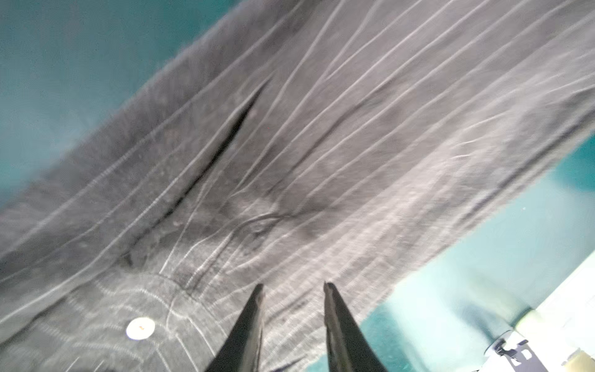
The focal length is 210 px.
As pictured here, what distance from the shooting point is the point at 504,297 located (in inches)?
13.36

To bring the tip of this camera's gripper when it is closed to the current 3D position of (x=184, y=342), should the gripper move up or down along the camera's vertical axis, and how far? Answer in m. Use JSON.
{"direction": "down", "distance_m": 0.045}

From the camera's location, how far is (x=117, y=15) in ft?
0.215

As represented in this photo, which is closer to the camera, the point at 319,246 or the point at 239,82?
the point at 239,82

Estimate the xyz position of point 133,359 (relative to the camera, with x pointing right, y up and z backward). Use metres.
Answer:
(-0.096, -0.099, -0.124)

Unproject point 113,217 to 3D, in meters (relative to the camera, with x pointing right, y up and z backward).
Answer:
(-0.077, -0.014, -0.088)

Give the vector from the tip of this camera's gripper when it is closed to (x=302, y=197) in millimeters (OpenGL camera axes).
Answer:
(5, 43, -22)

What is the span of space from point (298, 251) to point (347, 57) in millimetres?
102

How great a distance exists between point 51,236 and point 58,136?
4.0 cm

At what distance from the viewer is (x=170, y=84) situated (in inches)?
3.01

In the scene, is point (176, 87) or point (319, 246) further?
point (319, 246)

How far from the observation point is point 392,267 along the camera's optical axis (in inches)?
6.85

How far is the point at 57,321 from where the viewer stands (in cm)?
9.9

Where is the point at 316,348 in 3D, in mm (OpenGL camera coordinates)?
(20, -142, -190)

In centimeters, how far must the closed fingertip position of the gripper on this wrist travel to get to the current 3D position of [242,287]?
4.9

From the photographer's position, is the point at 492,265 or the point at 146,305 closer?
the point at 146,305

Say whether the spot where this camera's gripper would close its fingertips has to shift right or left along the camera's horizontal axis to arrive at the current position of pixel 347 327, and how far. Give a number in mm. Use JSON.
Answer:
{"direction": "right", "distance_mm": 19}

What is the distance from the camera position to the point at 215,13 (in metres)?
0.073

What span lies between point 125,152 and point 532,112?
22.0 cm

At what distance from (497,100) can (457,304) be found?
0.893 feet

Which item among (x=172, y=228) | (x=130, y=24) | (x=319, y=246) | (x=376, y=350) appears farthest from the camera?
(x=376, y=350)

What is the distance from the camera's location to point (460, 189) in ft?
0.487

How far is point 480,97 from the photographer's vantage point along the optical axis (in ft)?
0.364

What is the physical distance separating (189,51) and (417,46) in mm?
94

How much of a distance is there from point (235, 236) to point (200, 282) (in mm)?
33

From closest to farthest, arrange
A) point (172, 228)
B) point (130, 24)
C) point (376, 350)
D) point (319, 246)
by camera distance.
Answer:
point (130, 24) < point (172, 228) < point (319, 246) < point (376, 350)

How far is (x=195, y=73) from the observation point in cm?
7.8
